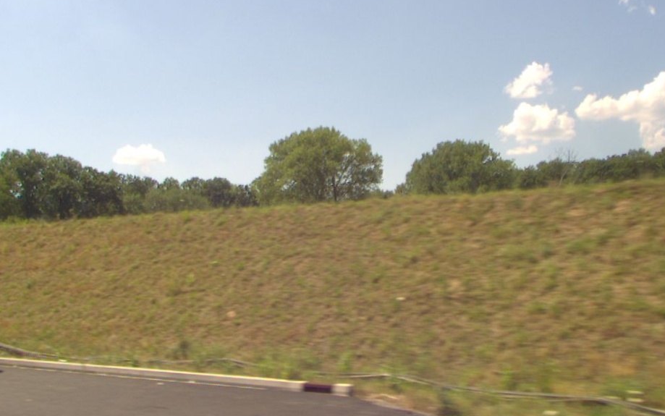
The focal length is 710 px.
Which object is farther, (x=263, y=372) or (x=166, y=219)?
(x=166, y=219)

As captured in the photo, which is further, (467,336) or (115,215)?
(115,215)

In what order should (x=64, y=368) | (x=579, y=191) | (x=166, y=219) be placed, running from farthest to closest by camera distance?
(x=166, y=219) → (x=579, y=191) → (x=64, y=368)

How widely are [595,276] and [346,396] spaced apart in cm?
440

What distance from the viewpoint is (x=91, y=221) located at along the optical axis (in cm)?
2121

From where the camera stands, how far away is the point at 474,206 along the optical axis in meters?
14.8

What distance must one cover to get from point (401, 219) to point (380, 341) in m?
4.04

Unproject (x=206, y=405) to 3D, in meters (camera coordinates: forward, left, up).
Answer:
(8.84, 1.61, -2.42)

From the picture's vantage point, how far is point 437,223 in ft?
47.9

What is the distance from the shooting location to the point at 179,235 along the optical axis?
59.1 feet

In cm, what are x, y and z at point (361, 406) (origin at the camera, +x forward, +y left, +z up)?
(880, -36, -240)

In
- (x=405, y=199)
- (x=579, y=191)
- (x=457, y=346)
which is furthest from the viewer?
(x=405, y=199)

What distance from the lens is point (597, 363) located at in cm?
958

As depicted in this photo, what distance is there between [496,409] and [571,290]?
3146 millimetres

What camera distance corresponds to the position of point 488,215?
14192mm

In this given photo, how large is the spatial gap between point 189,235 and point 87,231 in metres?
4.52

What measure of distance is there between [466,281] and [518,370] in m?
2.53

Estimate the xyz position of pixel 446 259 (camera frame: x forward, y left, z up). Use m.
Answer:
(13.11, -2.09, -0.92)

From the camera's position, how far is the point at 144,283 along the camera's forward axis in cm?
1634

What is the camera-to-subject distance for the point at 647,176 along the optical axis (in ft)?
45.3

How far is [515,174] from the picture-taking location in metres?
14.6

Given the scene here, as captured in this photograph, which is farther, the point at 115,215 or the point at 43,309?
the point at 115,215

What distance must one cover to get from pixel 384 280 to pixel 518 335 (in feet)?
10.6
